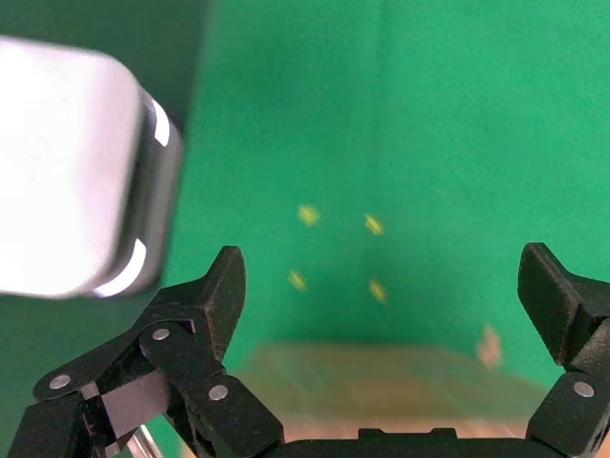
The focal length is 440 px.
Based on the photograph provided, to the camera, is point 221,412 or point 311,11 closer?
point 221,412

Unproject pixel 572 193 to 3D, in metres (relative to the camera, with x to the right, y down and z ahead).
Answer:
(0.244, -0.032, 0.373)

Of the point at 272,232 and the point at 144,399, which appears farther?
the point at 272,232

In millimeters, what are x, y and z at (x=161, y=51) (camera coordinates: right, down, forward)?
(-131, -164, 422)

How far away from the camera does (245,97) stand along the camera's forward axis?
1.332ft

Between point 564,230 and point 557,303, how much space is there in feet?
0.998

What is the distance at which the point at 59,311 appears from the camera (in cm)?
40.8

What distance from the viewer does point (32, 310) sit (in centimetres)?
41.0

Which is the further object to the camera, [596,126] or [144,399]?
[596,126]

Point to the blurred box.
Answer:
(379, 389)

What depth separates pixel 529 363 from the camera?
1.172ft

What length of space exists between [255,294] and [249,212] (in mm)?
71

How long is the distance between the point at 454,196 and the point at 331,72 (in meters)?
0.161

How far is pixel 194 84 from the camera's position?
0.411m

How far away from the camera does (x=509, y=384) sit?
1.150 ft

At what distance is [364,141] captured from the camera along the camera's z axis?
39.3 cm

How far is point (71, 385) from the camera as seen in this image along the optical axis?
0.300 ft

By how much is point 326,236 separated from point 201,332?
0.908ft
